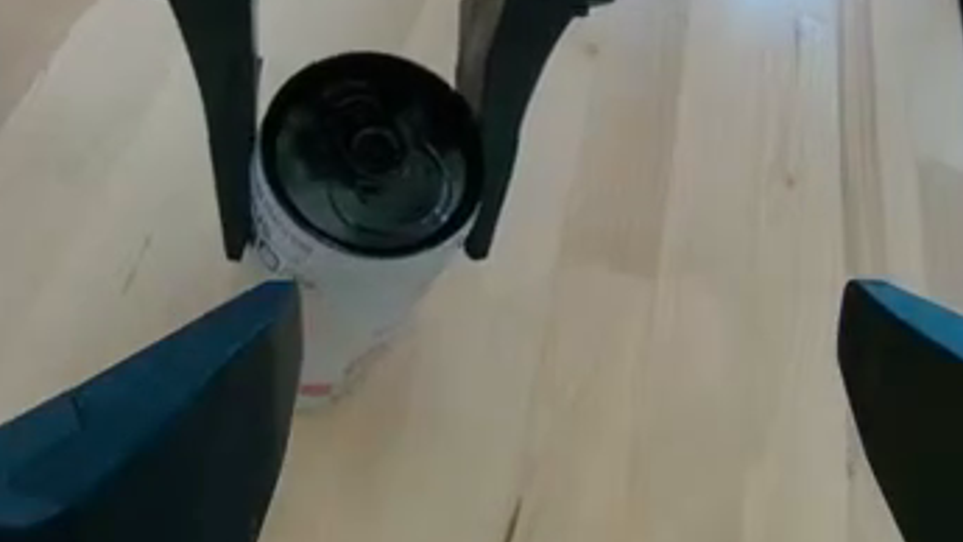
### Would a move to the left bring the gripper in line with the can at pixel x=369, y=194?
Yes.

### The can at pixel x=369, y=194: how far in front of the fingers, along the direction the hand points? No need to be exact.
The fingertips would draw even with the can at pixel x=369, y=194 after a forward move of 10 cm.

